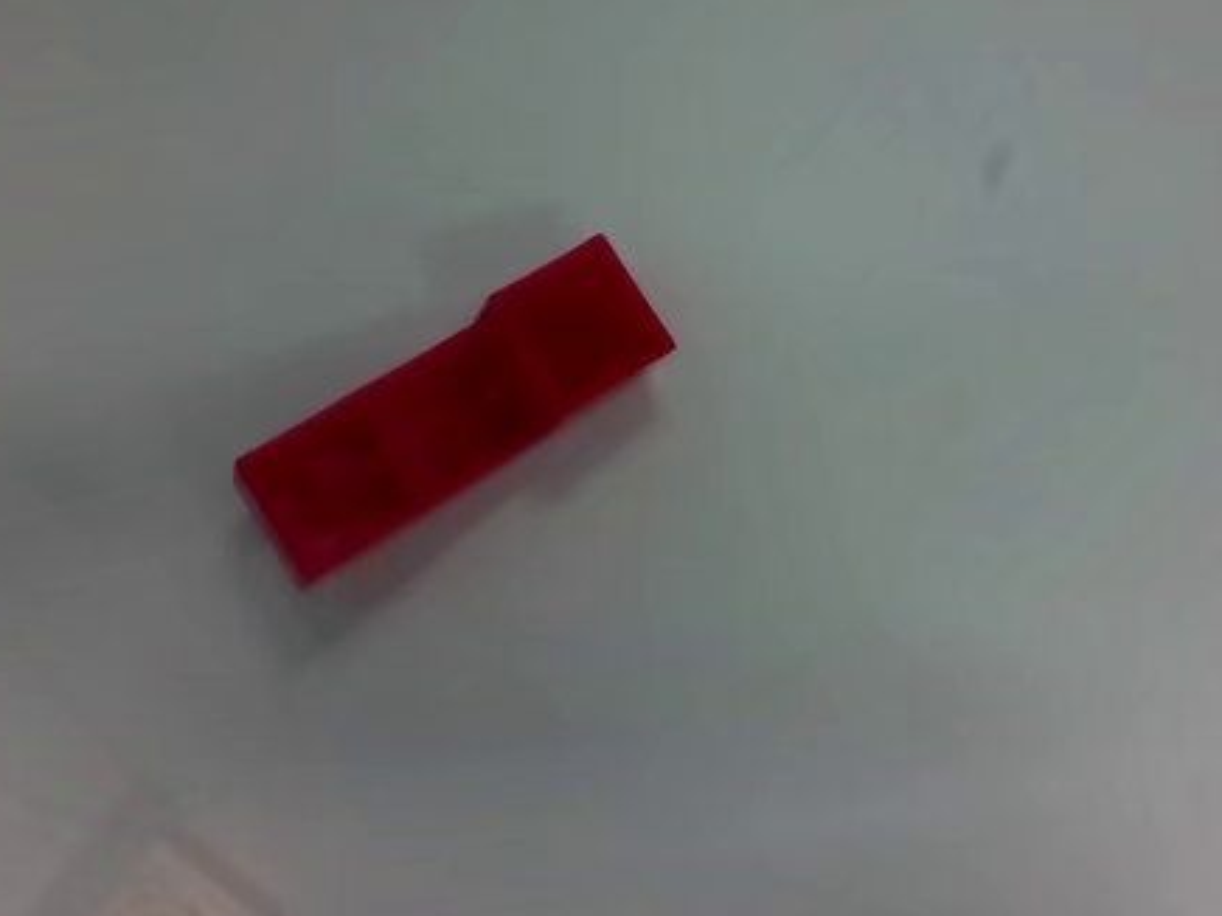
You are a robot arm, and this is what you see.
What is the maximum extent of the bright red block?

4.8 cm

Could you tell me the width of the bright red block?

1.5 cm

